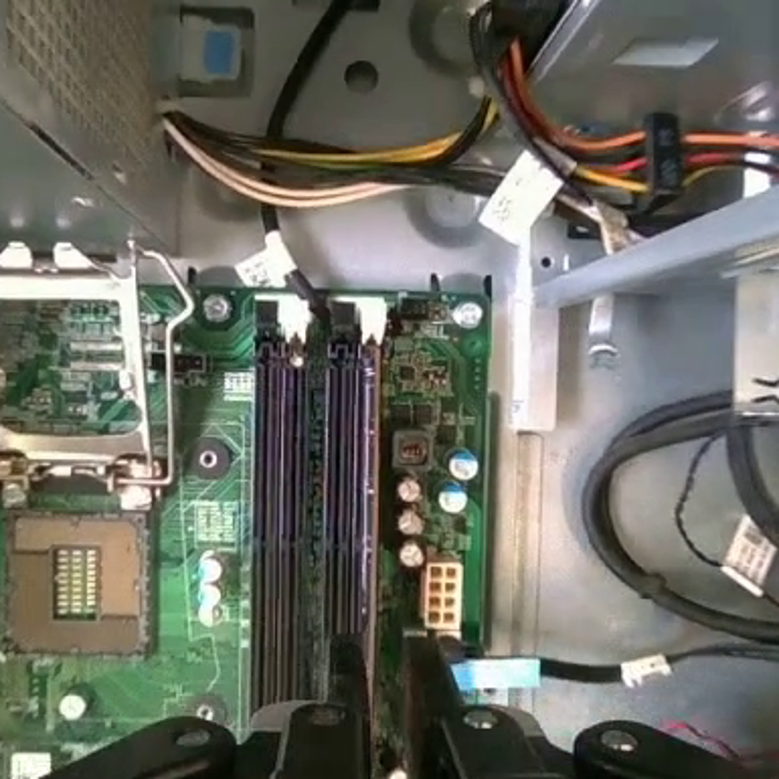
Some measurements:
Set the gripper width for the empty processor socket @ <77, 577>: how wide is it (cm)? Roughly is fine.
~4 cm
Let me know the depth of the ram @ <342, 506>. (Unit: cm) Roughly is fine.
~23 cm
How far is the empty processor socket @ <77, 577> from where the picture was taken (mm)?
~230 mm
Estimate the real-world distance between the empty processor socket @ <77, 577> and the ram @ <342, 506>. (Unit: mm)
~79 mm
